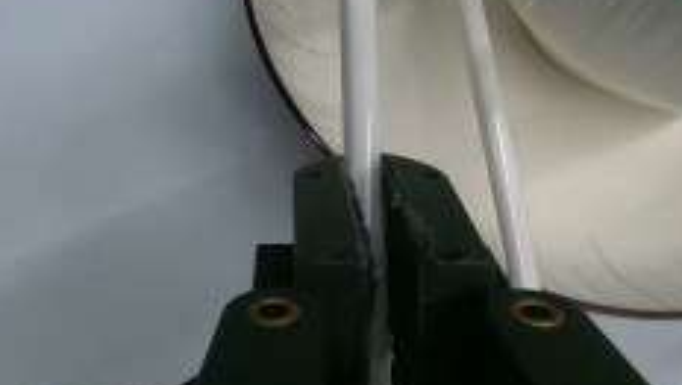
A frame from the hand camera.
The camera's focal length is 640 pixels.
Q1. Please tell me the depth of the surface at (51, 104) as seen from the camera. Report lengths in metres.
A1. about 0.167 m

Q2. If you measured straight from the surface at (615, 312) to the surface at (210, 36) with a ruler, what would you get? Report lengths in metres.
A2. about 0.127 m

Q3. Which object, the surface at (404, 380) or the surface at (95, 345), has more distance to the camera?
A3. the surface at (95, 345)

